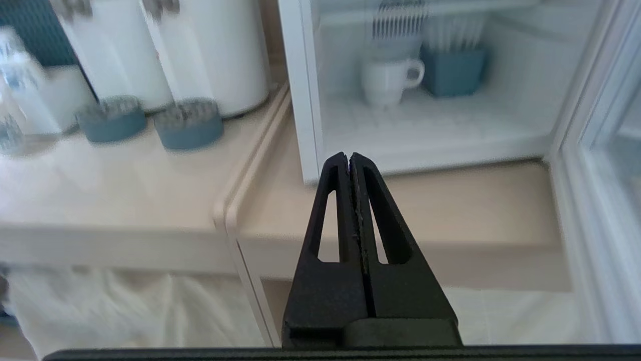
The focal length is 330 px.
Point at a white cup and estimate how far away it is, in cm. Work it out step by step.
Location: (388, 80)
Edge pixels: (362, 84), (420, 82)
Span in pixels = sqrt((420 - 362)**2 + (84 - 82)**2) = 58 px
Physical span ~ 9.1 cm
Depth = focal length * physical span / span in pixels = 330 * 9.1 / 58 = 51.8 cm
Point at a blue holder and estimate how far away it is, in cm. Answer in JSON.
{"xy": [453, 70], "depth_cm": 52.0}
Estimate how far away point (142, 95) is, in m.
0.702
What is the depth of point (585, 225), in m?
0.308
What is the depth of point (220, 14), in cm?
56.9
